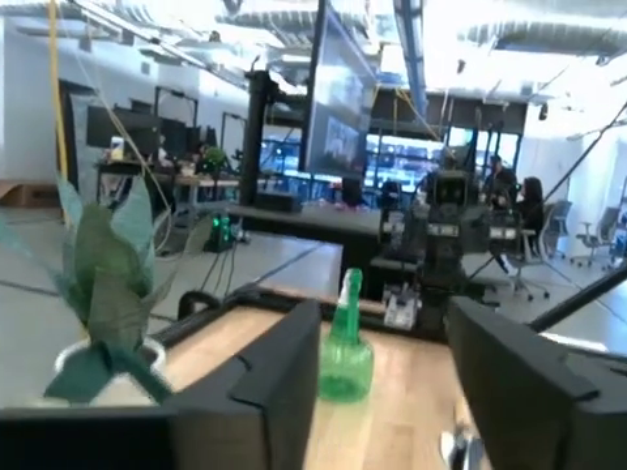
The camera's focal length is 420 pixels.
The distance between the camera and pixel (540, 397) comes out to 63 mm.
Between pixel (171, 243) and pixel (293, 359), the greater distance from the camera belongs to pixel (171, 243).
Pixel (301, 345) is at a depth of 80 mm.
Pixel (446, 196) lies at roughly 584 mm from the camera.
Given pixel (336, 435) and pixel (500, 358), the farther one from the lens is pixel (336, 435).
Taking depth into account, pixel (301, 345) and pixel (293, 359) are 5 mm apart.
The actual distance between pixel (446, 196) and pixel (500, 358) is close to 536 mm.
The direct distance between pixel (336, 435) and pixel (540, 397) works out to 419 mm.
